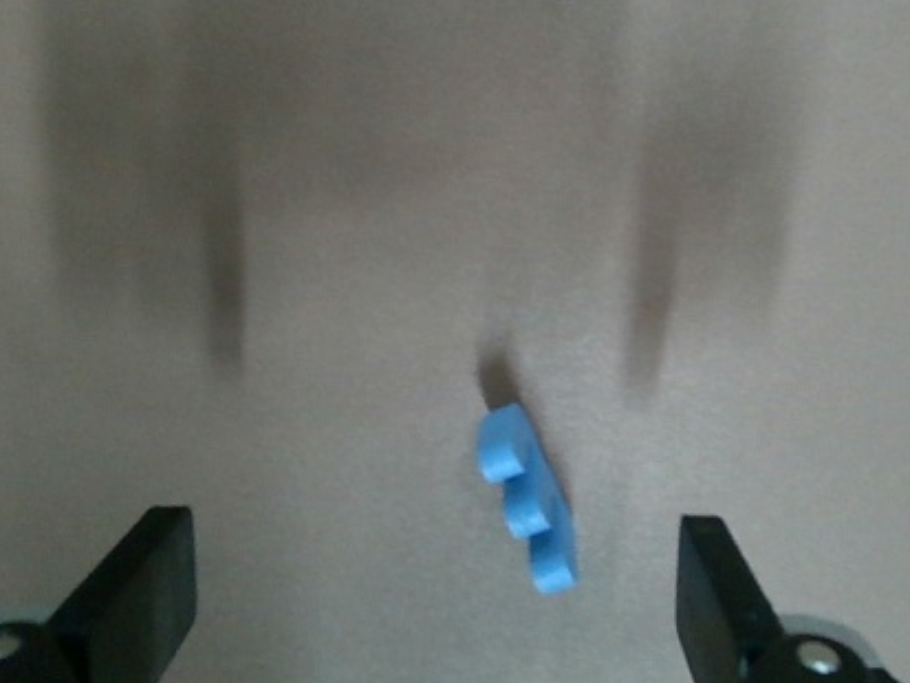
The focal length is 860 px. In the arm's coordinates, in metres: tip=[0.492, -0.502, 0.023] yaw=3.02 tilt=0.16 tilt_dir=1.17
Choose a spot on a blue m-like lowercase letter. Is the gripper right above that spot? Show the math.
Blue m-like lowercase letter: pixel (523, 496)
Where the gripper would land: (452, 475)
Gap right in the image: about 0.016 m
Gap up in the image: about 0.006 m (measured in the arm's xy plane; from this camera angle, the point appears below the landing spot)
Image right, in the arm's axes = (cos(yaw), sin(yaw)) = (cos(3.02), sin(3.02)) = (-0.993, 0.121)
Image up, in the arm's axes = (-sin(yaw), cos(yaw)) = (-0.121, -0.993)
Move = gap right * image right + gap up * image up = 0.016 * (-0.993, 0.121) + 0.006 * (-0.121, -0.993) = (-0.017, -0.004) m
New position = tip + move = (0.492, -0.502) + (-0.017, -0.004) = (0.475, -0.506) m
Distance to move = sqrt((-0.017)^2 + (-0.004)^2) = 0.017 m
Lined up (within 0.02 m)? 0.017 < 0.02, so yes
